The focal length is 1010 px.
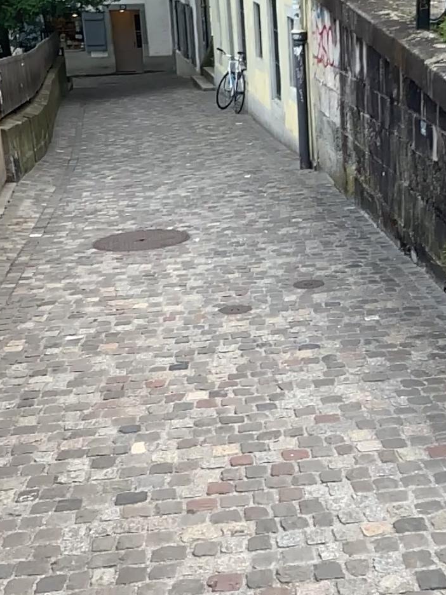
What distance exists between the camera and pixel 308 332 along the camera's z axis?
4919 mm

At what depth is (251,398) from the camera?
4.24 metres

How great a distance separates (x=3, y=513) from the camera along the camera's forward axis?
343cm

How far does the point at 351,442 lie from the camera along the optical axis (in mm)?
3766

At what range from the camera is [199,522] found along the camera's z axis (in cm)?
327

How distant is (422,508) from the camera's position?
3.22m

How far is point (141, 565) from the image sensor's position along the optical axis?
3039 millimetres

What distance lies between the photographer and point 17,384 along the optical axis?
463cm
